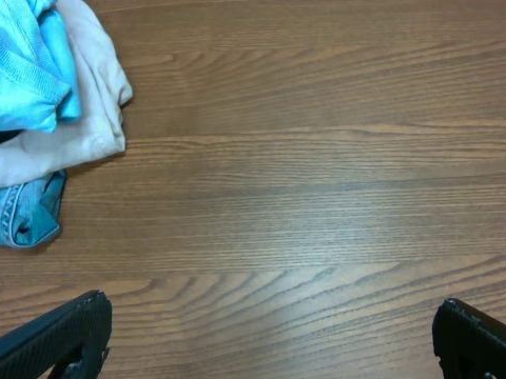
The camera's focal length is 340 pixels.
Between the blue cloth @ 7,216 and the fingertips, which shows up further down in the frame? The fingertips.
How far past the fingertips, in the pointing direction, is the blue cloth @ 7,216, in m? Approx. 0.206 m.
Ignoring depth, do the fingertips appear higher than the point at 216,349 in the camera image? Yes.
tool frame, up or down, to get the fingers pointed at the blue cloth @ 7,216 Down.
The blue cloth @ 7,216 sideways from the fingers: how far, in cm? 25.3 cm left.
